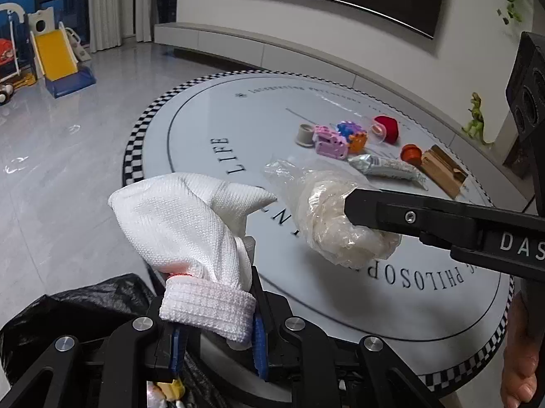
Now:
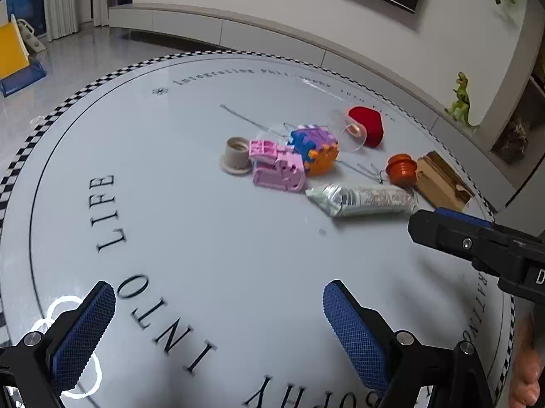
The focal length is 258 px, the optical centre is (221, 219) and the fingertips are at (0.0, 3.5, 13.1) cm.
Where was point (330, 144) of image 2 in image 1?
[362, 132]
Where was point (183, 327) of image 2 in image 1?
[288, 214]
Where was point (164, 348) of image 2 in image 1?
[279, 222]
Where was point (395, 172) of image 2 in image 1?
[406, 156]
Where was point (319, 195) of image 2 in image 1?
[357, 160]
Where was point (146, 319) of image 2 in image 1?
[266, 207]
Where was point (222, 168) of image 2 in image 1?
[296, 142]
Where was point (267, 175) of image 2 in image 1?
[325, 147]
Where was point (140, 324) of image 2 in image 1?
[263, 210]
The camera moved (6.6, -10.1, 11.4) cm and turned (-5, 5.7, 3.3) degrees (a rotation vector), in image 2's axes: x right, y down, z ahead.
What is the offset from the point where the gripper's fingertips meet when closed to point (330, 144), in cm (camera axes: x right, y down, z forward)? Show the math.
In image 1: (362, 132)
Lens distortion: too large to triangulate
Estimated depth ≈ 23.1 cm
Right of the camera ≈ 10.8 cm
Down from the camera ≈ -7.4 cm
Offset = (right, down, depth) − fingertips = (10.8, -7.4, 23.1) − (0.0, 3.5, 13.1) = (10.8, -10.9, 10.0) cm
If I closed now, would that point be between the fingertips? no
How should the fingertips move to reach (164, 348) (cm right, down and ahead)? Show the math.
In image 1: (279, 222)
Lens distortion: too large to triangulate
Estimated depth ≈ 14.2 cm
Right of the camera ≈ -3.5 cm
Down from the camera ≈ 8.0 cm
Offset = (right, down, depth) − fingertips = (-3.5, 8.0, 14.2) − (0.0, 3.5, 13.1) = (-3.5, 4.5, 1.1) cm
If I closed now, would that point be between the fingertips? no
